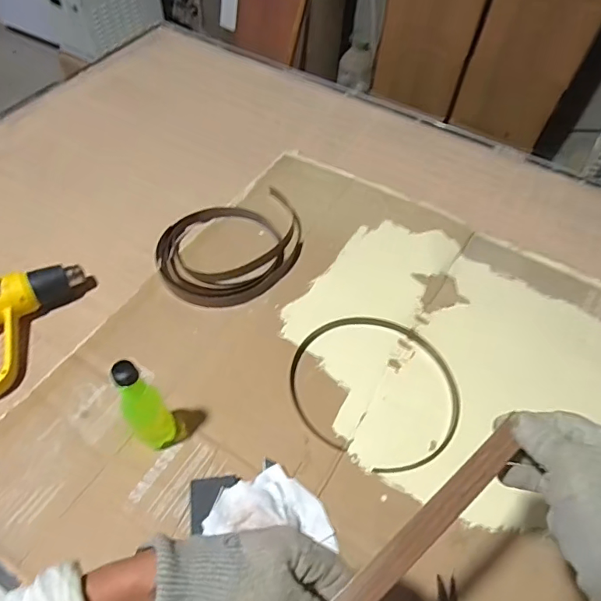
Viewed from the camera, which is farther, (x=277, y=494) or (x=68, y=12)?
(x=68, y=12)

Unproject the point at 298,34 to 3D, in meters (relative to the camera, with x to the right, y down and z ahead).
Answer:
(-0.010, -1.126, 2.103)

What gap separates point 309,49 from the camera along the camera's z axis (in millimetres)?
2139

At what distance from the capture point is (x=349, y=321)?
0.864 metres

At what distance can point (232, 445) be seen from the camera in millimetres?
727

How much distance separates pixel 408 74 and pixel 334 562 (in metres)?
1.914

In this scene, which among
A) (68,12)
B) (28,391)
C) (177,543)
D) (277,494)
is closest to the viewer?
(177,543)

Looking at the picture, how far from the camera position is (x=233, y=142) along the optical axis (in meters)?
1.119

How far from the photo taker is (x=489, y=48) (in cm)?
171.0

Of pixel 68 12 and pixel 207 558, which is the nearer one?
pixel 207 558

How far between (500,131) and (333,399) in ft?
5.009

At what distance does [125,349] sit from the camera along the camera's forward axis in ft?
2.634

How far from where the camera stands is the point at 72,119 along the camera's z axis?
1116mm

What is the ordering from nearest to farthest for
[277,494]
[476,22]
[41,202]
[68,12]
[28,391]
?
[277,494] → [28,391] → [41,202] → [476,22] → [68,12]

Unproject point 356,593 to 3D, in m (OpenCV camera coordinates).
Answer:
(0.041, 0.213, 0.349)

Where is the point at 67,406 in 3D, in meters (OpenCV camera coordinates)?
(-0.361, 0.165, 0.739)

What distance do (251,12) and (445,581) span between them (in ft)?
7.592

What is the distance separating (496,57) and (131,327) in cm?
157.7

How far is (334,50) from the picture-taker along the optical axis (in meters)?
2.170

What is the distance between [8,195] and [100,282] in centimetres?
31.2

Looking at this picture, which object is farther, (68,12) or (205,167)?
(68,12)

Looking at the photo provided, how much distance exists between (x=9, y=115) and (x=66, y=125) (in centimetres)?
13.9

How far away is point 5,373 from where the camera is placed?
0.753 metres
